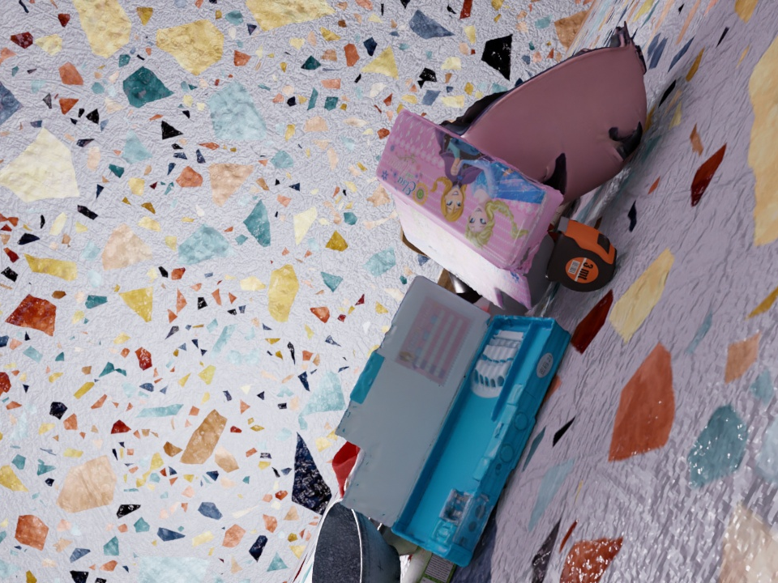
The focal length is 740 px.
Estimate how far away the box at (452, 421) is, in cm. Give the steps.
Endpoints: (531, 316), (421, 548)
True span ≈ 23.6 cm
Span in the image = sqrt((531 - 421)^2 + (548 - 316)^2) = 257 px
Depth = focal length * true span / span in the image = 740 * 23.6 / 257 = 68.0 cm
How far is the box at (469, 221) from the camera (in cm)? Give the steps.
Endpoints: (378, 162), (536, 254)
True span ≈ 17.9 cm
Span in the image = sqrt((536 - 378)^2 + (254 - 162)^2) = 183 px
Depth = focal length * true span / span in the image = 740 * 17.9 / 183 = 72.4 cm
